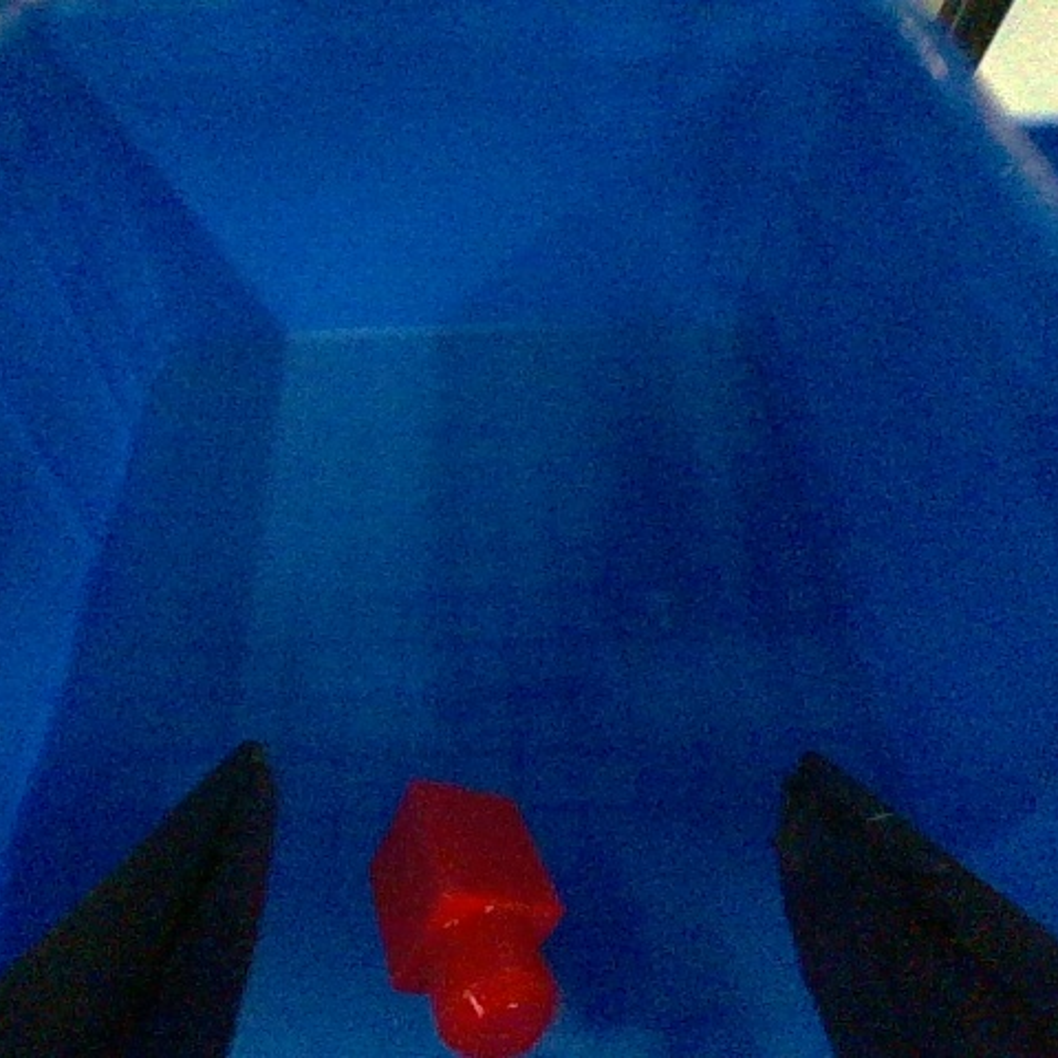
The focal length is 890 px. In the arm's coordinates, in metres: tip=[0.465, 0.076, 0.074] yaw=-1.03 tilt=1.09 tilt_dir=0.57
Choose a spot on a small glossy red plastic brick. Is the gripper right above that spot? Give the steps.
Small glossy red plastic brick: pixel (466, 913)
Going straight down, the gripper lands at: (506, 938)
Error right in the image: about -0.009 m
Error up in the image: about 0.006 m
Image right, in the arm's axes = (cos(yaw), sin(yaw)) = (cos(-1.03), sin(-1.03)) = (0.515, -0.857)
Image up, in the arm's axes = (-sin(yaw), cos(yaw)) = (0.857, 0.515)
Move = error right * image right + error up * image up = -0.009 * (0.515, -0.857) + 0.006 * (0.857, 0.515) = (0.001, 0.011) m
Goal = tip + move = (0.465, 0.076) + (0.001, 0.011) = (0.466, 0.087) m
Length of the move = sqrt(0.001^2 + 0.011^2) = 0.011 m
Lined up (within 0.02 m)? 0.011 < 0.02, so yes
